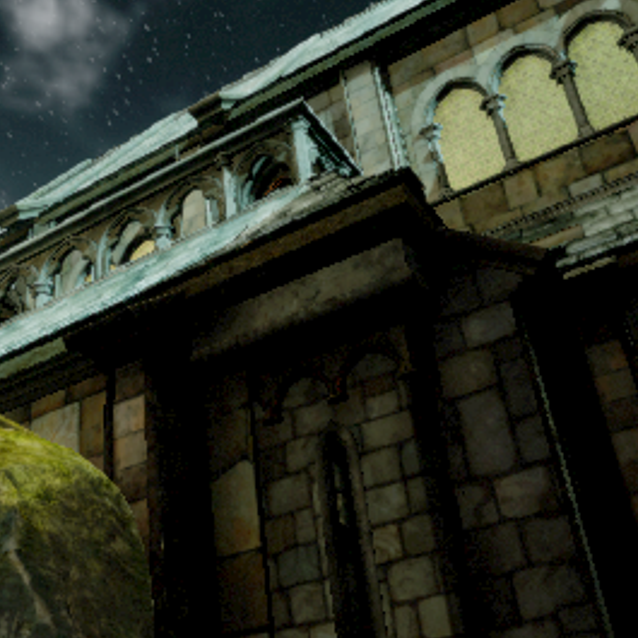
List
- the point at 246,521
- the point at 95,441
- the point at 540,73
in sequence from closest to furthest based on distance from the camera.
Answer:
the point at 246,521
the point at 95,441
the point at 540,73

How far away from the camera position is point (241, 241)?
687 cm

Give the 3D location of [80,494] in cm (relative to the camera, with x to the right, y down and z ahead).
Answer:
(-93, 69, 298)

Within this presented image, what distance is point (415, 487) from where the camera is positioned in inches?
216

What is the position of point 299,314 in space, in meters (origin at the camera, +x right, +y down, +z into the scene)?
(-0.16, -0.03, 6.30)

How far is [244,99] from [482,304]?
7.65 metres

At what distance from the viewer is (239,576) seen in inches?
230

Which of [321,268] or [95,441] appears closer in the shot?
[321,268]

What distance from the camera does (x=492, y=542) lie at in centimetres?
541

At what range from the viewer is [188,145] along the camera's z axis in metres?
13.1

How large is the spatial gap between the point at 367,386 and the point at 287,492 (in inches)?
41.1

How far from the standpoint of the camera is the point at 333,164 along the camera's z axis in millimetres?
9477

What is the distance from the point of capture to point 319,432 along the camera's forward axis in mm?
6083

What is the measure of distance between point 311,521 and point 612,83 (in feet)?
41.0

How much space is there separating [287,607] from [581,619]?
2.08 m

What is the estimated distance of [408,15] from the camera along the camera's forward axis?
11535mm

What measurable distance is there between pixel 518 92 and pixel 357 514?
592 inches

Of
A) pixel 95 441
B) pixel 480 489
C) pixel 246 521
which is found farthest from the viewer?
pixel 95 441

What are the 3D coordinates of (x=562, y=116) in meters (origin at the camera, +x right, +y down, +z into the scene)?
(5.57, -4.60, 17.87)

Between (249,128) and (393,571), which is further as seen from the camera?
(249,128)

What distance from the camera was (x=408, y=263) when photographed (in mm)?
6083

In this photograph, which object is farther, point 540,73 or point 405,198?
point 540,73

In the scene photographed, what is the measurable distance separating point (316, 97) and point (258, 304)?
6.42 meters
